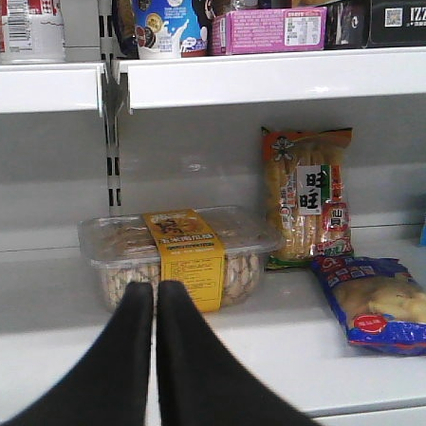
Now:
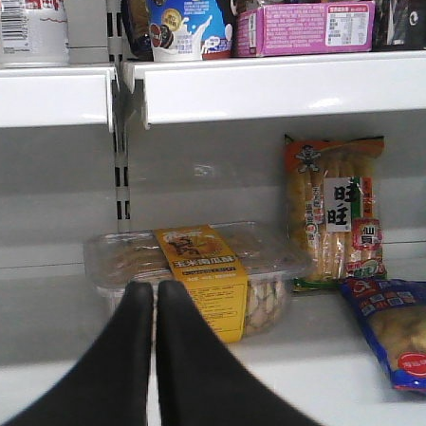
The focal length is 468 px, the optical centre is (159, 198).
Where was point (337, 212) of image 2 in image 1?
[308, 196]
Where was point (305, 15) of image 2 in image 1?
[267, 19]
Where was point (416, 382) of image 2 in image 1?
[368, 338]
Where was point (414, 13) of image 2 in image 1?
[355, 18]
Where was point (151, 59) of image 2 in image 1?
[137, 57]
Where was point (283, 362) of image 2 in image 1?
[256, 327]
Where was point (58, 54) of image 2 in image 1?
[56, 52]
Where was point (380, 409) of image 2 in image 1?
[338, 363]
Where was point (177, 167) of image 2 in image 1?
[164, 157]
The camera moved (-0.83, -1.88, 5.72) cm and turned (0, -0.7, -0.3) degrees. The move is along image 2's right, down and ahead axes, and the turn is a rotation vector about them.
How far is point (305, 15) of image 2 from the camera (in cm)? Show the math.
In image 1: (267, 19)
Lens distortion: small
Corrected for the turn = (267, 19) rotated by (0, 0.7, 0.3) degrees = (274, 19)
Parallax in x = 274 − 305 = -31 px
Pixels from centre = 274 − 159 = 115 px
Depth = (focal length × move right − pixels from centre × move ahead) / parallax = (468 × (-0.83) − 115 × 5.72) / (-31) = (-388.44 − 657.8) / (-31) = -1046.24 / (-31) = 33.7 cm
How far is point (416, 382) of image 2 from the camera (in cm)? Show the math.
In image 1: (368, 338)
Lens distortion: too large to triangulate
Depth ≈ 40.4 cm
